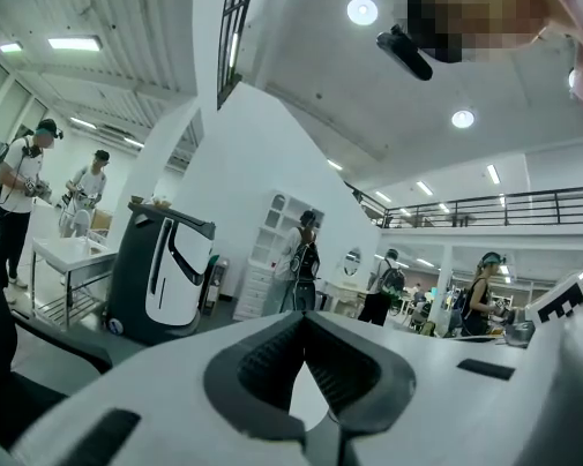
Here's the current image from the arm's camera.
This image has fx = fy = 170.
Q1. Which sits closer to the camera, the spot at pixel (172,126) or the spot at pixel (335,212), in this frame?
A1. the spot at pixel (172,126)

Q2. I'd like the distance from the camera to the spot at pixel (424,222). Report lengths in cm. No need to be exact.
A2. 422 cm

Q3. Give me the depth of the spot at pixel (413,290). Report lengths in cm. No need to be exact.
A3. 636 cm

Q4. What's the range from the camera to the spot at pixel (356,106)? Report lengths in cm. No need to be exact.
A4. 452 cm

Q5. I'd like the distance from the camera to the spot at pixel (152,270). Report lengths in cm. No need to be exact.
A5. 102 cm

